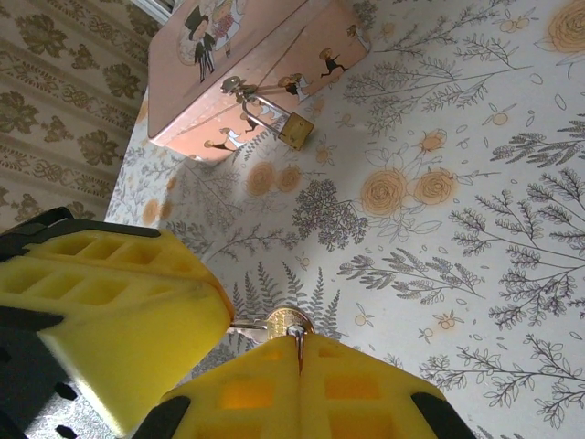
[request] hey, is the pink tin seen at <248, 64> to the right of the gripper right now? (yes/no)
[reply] no
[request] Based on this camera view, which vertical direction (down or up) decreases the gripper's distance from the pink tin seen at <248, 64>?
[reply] up
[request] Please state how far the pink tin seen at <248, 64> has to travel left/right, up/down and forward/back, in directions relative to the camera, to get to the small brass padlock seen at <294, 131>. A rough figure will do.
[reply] 4 centimeters right, then 5 centimeters down, then 3 centimeters forward
